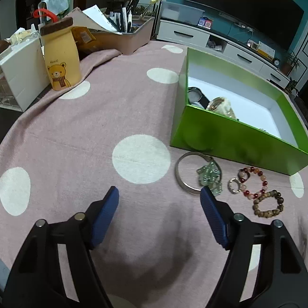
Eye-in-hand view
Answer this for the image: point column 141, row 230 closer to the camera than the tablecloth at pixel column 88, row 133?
yep
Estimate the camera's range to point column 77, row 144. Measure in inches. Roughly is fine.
7
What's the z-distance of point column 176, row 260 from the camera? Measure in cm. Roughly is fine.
12
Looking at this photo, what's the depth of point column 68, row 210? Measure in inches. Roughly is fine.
5
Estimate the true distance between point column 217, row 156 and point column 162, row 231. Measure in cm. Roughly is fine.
13
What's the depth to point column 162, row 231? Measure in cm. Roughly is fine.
14
